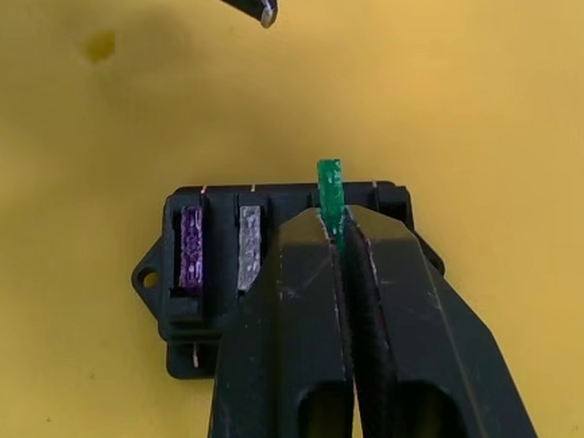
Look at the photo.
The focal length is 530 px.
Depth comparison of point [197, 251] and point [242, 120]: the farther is point [242, 120].
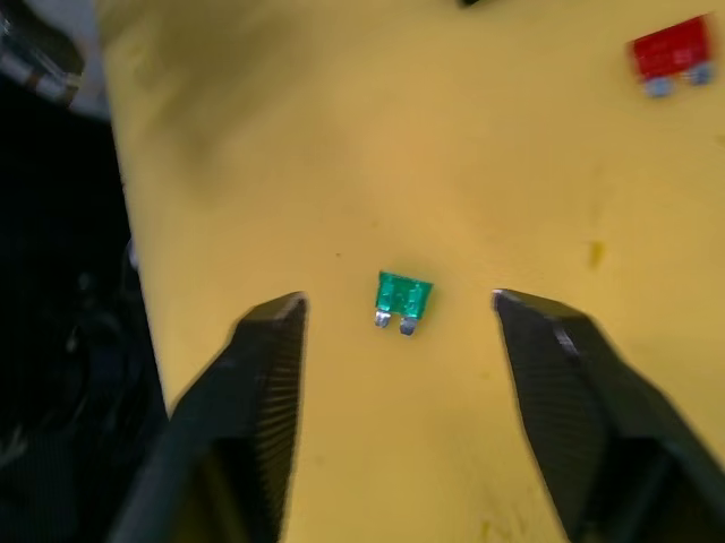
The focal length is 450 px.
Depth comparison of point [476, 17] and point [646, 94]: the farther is point [476, 17].
